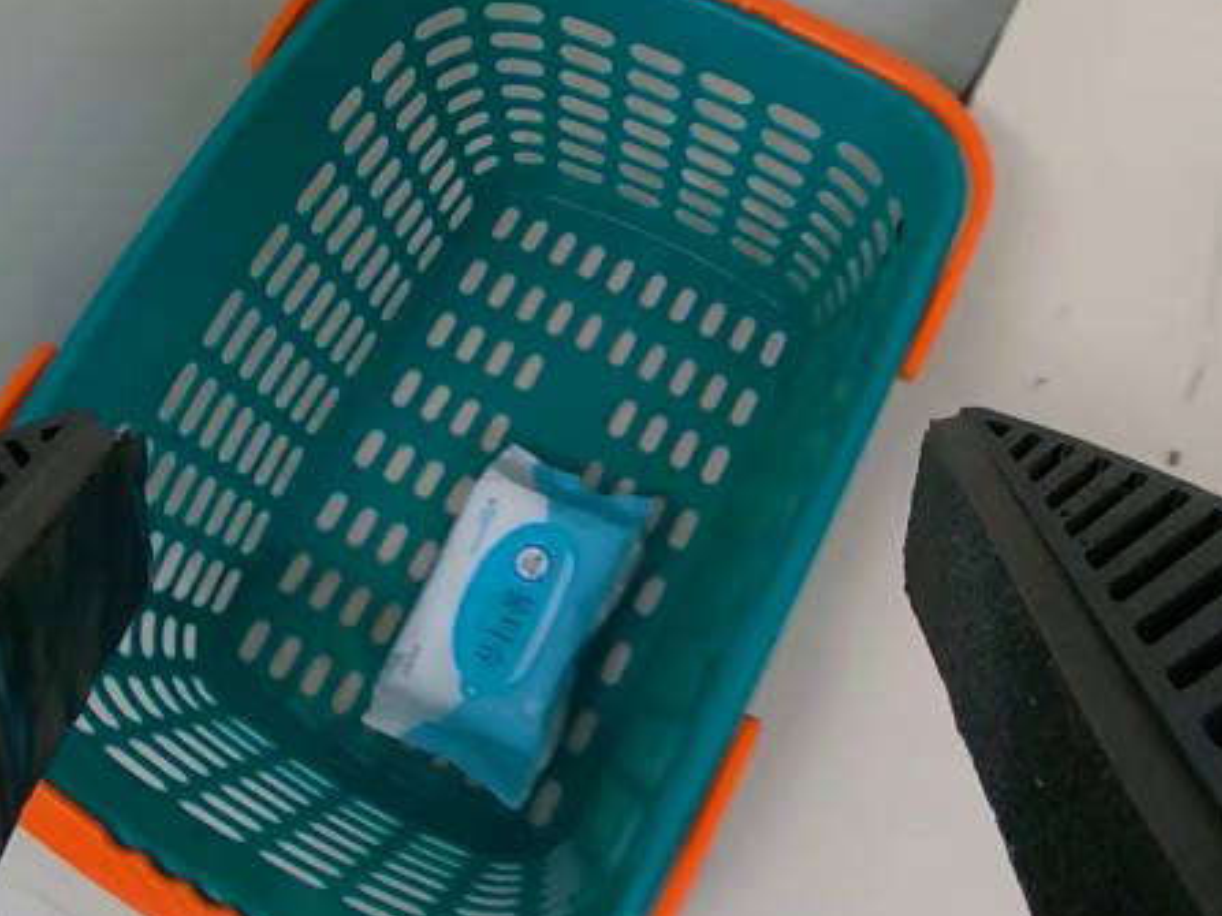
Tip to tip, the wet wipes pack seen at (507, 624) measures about 5.7 inches.
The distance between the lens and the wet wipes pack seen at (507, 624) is 18.8 inches.
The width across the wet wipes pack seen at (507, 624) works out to 2.9 inches.
